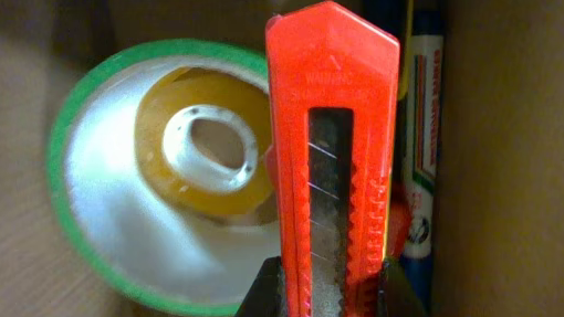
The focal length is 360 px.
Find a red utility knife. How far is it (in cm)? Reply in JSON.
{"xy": [332, 54], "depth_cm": 6.6}
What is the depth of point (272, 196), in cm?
15.1
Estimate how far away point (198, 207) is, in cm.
14.9
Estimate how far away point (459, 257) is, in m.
0.132
